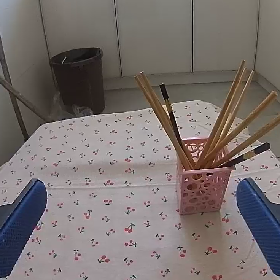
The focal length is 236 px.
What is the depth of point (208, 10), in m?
1.126
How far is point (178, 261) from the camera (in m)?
0.276
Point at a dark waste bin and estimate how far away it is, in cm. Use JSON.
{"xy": [77, 79], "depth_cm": 99.9}
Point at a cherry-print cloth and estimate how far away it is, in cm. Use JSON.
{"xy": [104, 233], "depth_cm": 32.4}
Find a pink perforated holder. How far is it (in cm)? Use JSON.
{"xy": [203, 189], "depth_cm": 31.2}
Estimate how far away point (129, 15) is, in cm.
112.6
